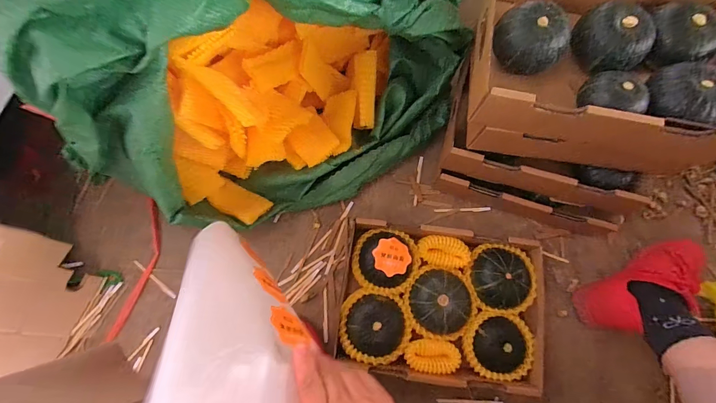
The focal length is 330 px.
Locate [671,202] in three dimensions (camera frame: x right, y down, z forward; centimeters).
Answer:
(62.0, 0.2, 65.0)

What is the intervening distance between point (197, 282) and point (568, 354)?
0.578 metres

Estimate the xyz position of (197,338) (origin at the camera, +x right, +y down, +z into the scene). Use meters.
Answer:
(-0.136, 0.116, 0.277)

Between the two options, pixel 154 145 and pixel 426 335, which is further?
pixel 426 335

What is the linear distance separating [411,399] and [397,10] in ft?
1.919

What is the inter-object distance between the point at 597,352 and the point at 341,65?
0.681 meters

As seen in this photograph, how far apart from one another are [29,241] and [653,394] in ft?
3.313

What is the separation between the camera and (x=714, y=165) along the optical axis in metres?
0.662

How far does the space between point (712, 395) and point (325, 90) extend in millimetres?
679

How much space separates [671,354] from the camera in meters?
0.430

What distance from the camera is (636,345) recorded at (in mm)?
527

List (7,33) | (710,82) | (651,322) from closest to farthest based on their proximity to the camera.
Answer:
(7,33)
(710,82)
(651,322)

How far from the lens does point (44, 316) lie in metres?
0.534

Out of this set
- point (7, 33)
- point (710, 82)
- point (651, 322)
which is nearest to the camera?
point (7, 33)

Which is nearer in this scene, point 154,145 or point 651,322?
point 154,145

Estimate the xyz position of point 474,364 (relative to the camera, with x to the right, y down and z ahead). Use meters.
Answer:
(0.178, 0.248, 0.502)

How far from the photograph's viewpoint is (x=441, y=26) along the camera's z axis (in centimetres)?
47.0

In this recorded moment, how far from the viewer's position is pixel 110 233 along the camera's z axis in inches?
24.64

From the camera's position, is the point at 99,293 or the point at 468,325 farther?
the point at 99,293

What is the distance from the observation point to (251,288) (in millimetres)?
344

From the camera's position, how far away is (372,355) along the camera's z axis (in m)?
0.491

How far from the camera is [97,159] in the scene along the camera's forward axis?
44.7cm

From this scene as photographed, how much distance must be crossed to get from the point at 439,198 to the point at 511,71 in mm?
260
